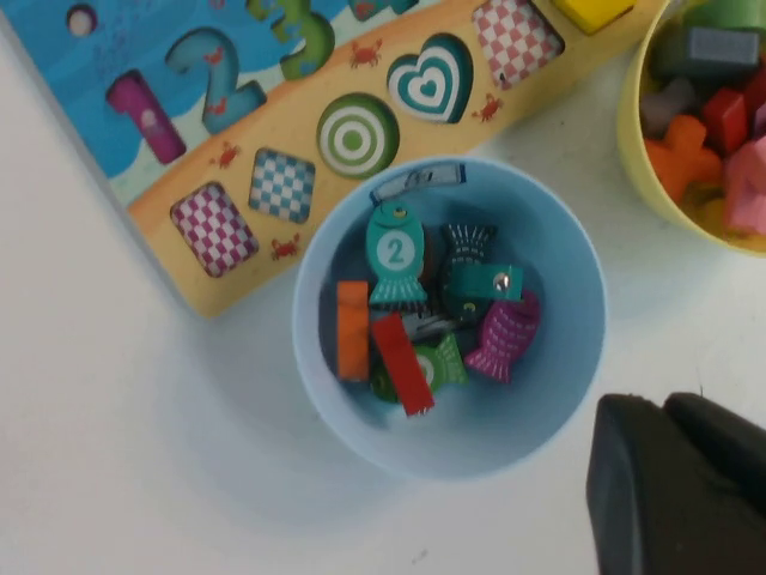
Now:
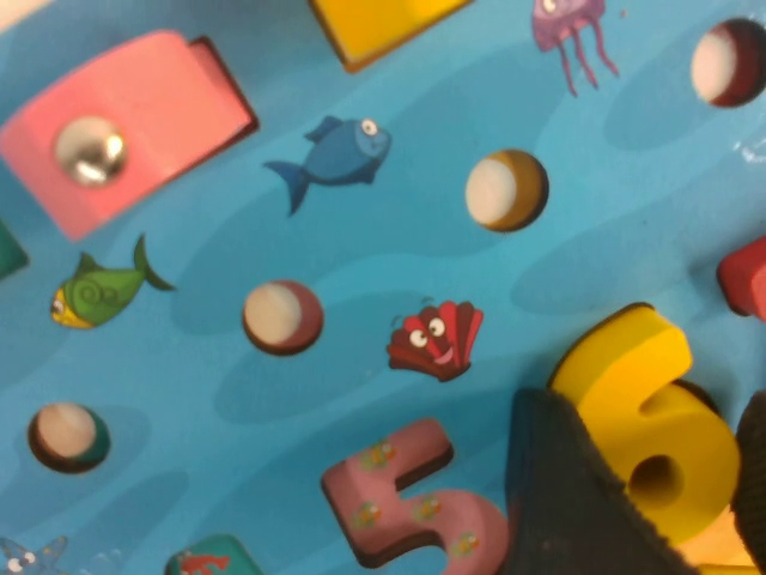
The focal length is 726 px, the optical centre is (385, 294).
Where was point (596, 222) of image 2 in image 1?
out of view
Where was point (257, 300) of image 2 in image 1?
out of view
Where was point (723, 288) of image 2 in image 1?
out of view
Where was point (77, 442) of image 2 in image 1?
out of view
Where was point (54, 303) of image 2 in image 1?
out of view
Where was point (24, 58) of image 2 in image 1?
out of view
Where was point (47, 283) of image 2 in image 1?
out of view
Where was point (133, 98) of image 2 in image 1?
out of view
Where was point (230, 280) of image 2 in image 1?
out of view
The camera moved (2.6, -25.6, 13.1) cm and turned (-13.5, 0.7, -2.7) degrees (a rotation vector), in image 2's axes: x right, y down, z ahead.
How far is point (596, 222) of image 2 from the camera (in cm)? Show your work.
In image 1: out of view, so can't triangulate
Depth by eye ≈ 10.9 cm
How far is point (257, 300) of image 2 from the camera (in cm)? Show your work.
In image 1: out of view, so can't triangulate
Depth by eye ≈ 11.2 cm
